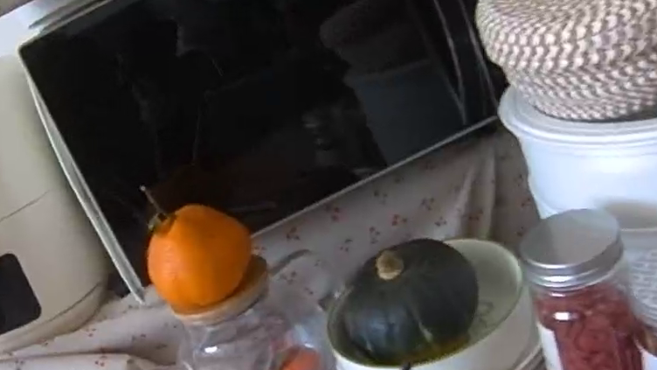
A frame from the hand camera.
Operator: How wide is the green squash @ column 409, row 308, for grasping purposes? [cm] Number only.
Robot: 10.1
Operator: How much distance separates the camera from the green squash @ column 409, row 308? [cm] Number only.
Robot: 42.7
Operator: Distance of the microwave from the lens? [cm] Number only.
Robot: 53.7
